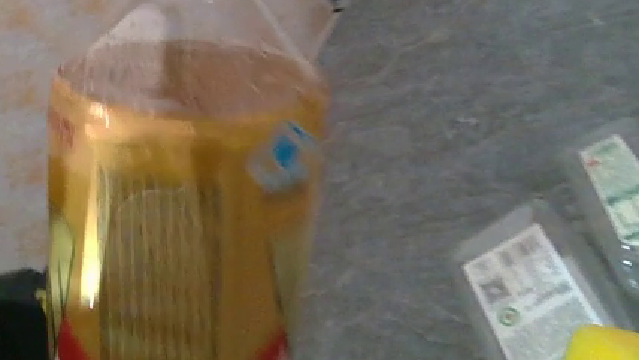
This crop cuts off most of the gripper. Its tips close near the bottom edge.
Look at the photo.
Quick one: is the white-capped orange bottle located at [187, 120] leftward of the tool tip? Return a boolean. True
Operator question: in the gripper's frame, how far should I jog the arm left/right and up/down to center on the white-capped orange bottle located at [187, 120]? Go 0.017 m left and 0.021 m up.
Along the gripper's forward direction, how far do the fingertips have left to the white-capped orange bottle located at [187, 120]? That'd be 0.043 m.
